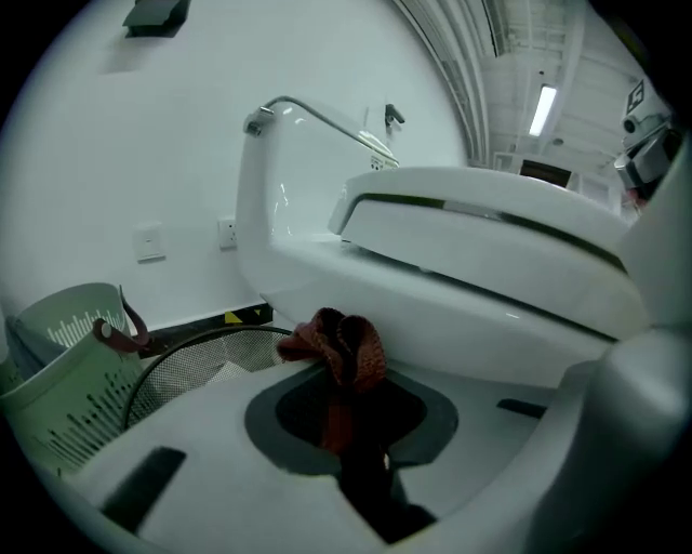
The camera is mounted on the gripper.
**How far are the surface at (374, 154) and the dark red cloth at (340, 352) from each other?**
42.8 centimeters.

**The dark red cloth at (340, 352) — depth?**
9.3 centimeters.

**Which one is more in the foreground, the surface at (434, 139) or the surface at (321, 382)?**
The surface at (321, 382).

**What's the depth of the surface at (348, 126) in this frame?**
27.2 centimeters.

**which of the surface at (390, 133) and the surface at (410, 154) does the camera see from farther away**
The surface at (410, 154).

